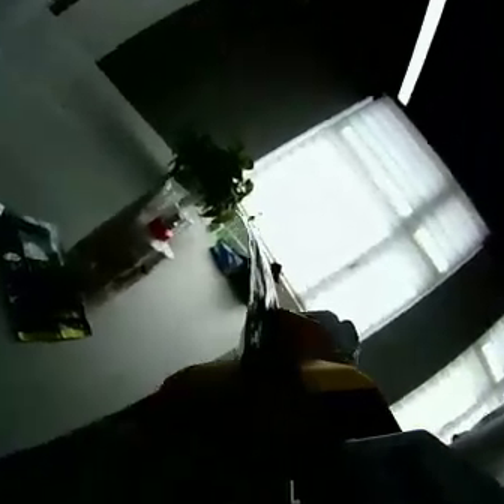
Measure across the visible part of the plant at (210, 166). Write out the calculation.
Actual size ≈ 33.4 cm
Endpoints: (185, 135), (238, 201)
Apparent size = √((238 − 185)² + (201 − 135)²) = 85 px
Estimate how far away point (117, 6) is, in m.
2.176
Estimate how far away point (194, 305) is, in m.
0.737
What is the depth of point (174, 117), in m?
2.887
